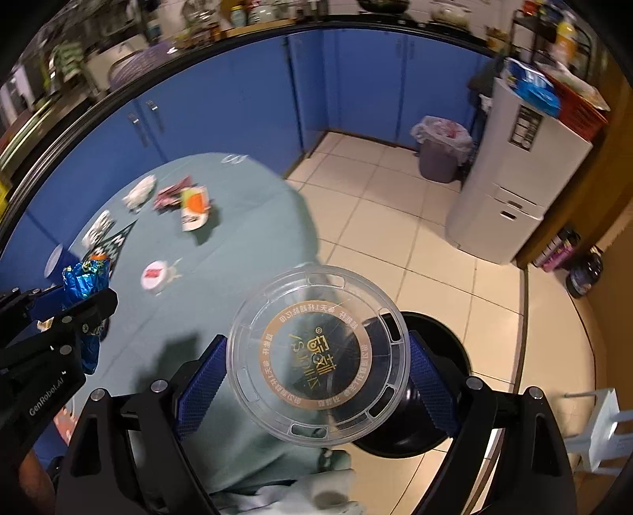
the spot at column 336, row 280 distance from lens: 11.8 centimetres.
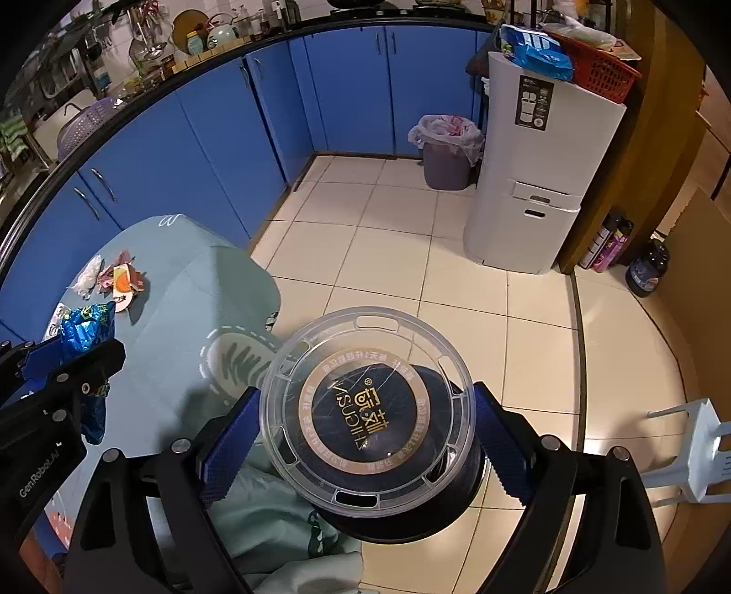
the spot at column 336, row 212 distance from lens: 115.6 centimetres.
